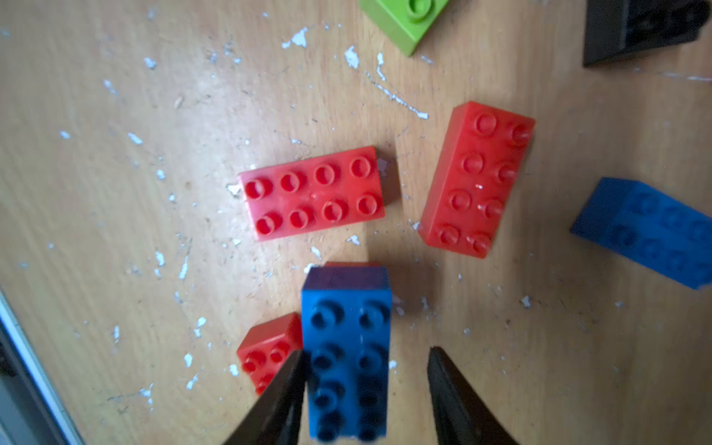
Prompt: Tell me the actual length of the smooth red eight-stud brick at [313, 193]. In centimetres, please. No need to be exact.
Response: about 6 centimeters

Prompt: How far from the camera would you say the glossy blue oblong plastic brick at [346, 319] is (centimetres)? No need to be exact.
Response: about 9 centimeters

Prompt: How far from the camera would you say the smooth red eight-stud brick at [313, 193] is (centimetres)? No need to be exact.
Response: about 11 centimeters

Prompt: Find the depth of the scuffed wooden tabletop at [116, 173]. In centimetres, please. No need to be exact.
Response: about 13 centimeters

